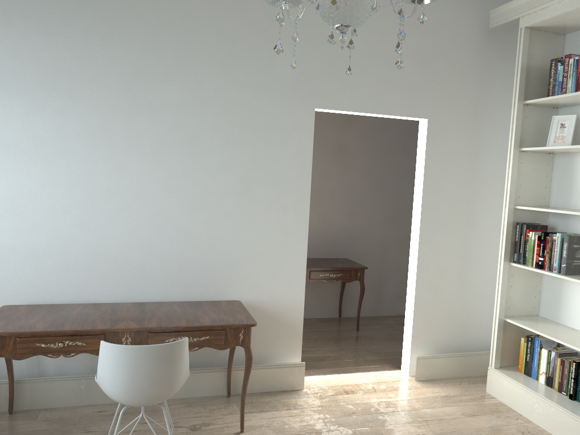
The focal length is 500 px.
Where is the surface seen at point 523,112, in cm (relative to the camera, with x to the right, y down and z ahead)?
(165, -74, 355)

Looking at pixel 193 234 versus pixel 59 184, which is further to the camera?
pixel 193 234

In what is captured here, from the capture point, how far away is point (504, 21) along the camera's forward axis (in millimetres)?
3614

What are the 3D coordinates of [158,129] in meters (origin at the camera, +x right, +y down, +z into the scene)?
(-0.85, -0.57, 3.24)

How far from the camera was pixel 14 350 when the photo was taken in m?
2.56

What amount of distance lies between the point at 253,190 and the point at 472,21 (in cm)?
213

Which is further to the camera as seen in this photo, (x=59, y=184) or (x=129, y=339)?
(x=59, y=184)

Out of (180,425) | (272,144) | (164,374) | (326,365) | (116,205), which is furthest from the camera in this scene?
(326,365)

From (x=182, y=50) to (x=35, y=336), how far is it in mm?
1912

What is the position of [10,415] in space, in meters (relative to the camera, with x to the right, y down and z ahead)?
(-1.68, 1.19, 3.01)

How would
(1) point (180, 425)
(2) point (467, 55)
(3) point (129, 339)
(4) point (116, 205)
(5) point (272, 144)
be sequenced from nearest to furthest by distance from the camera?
(3) point (129, 339) → (1) point (180, 425) → (4) point (116, 205) → (5) point (272, 144) → (2) point (467, 55)

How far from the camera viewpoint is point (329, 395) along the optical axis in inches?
139

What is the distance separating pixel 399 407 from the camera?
11.1 ft

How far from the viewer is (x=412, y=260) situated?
394 centimetres

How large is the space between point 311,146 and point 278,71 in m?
0.56

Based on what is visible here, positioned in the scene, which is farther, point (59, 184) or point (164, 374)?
point (59, 184)

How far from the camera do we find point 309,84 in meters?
3.50

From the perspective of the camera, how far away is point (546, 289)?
370 cm

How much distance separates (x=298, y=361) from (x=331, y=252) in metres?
1.91

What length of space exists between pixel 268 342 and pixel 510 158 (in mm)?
2165

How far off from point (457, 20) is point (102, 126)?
2.68 meters

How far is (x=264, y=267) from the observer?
11.6 feet

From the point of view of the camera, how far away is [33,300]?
3.13 meters
